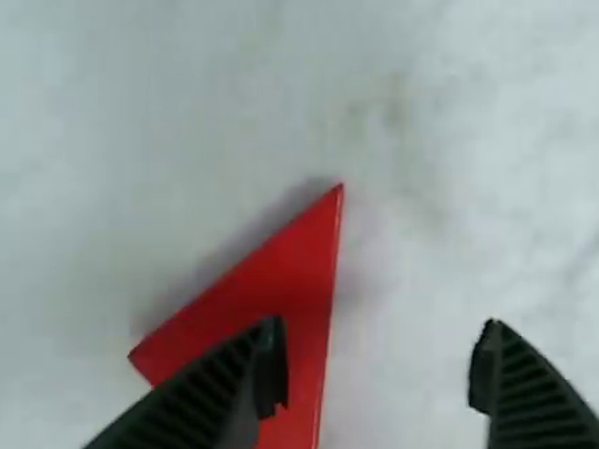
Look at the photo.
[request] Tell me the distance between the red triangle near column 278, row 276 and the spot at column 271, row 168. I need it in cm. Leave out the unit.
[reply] 3
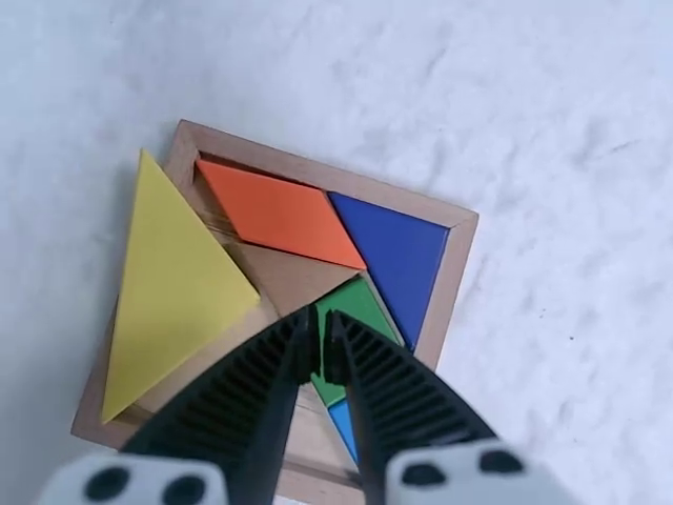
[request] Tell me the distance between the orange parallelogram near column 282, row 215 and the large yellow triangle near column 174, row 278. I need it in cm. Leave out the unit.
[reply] 5
